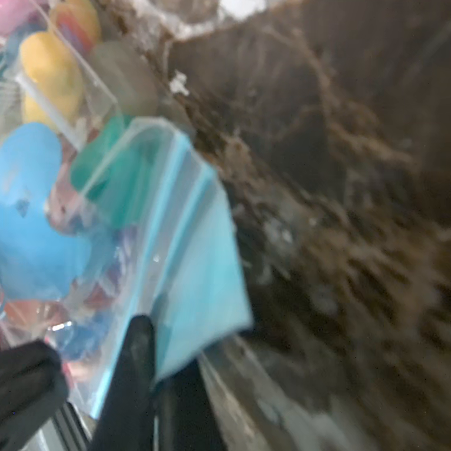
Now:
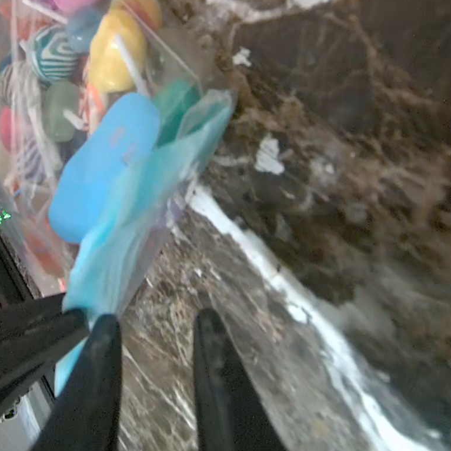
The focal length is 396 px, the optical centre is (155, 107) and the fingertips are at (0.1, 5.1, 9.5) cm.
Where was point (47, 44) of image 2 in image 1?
out of view
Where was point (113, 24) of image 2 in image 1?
[32, 49]
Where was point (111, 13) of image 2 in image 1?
[37, 33]
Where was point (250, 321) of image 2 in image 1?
[220, 405]
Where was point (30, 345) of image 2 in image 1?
out of view
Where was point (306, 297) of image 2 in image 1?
[275, 394]
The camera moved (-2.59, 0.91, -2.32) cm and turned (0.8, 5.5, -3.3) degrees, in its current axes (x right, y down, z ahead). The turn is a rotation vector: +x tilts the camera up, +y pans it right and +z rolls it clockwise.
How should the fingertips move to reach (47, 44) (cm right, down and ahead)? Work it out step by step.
In image 1: out of view, so can't triangulate
Depth by eye ≈ 14.3 cm
Right of the camera ≈ -3.9 cm
Down from the camera ≈ -2.1 cm
Offset = (right, down, depth) - fingertips = (-3.9, -2.1, 14.3) - (0.1, 5.1, 9.5) = (-4.0, -7.2, 4.8) cm
Would the fingertips close on that exact spot? no
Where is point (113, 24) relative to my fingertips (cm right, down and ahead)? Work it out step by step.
In image 1: (32, 49)
Lens distortion: small
Corrected for the turn = (32, 49) rotated by (-0.8, -5.5, 3.3) degrees = (-7, 44)
Shift in x = -7 - 113 = -120 px
Pixels from centre = -7 - 155 = -162 px
Depth = (focal length * move right - pixels from centre * move ahead) / shift = (396 * (-2.59) - (-162) * (-2.32)) / (-120) = (-1025.64 - 375.84) / (-120) = -1401.48 / (-120) = 11.7 cm
Right of the camera ≈ -1.2 cm
Down from the camera ≈ -2.3 cm
Offset = (right, down, depth) - fingertips = (-1.2, -2.3, 11.7) - (0.1, 5.1, 9.5) = (-1.3, -7.4, 2.2) cm
Would the fingertips close on that exact spot? no
